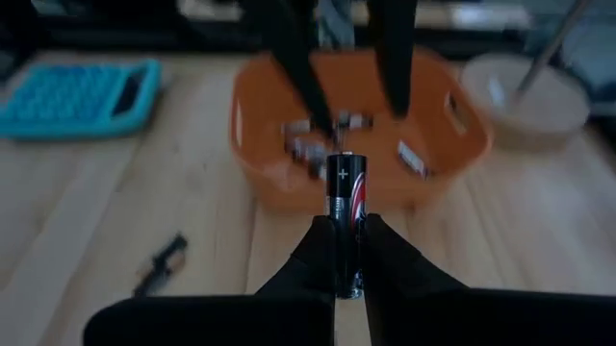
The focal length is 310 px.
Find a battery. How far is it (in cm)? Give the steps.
Location: (345, 200)
Endpoints: (342, 298), (346, 152)
Size in the image = sqrt((346 - 342)^2 + (298 - 152)^2) = 146 px
Real size: about 4.7 cm
Depth = focal length * real size / size in the image = 310 * 4.7 / 146 = 10.0 cm
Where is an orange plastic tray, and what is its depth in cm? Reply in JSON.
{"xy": [444, 131], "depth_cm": 30.2}
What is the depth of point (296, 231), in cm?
27.5
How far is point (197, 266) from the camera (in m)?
0.252
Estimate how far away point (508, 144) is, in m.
0.337
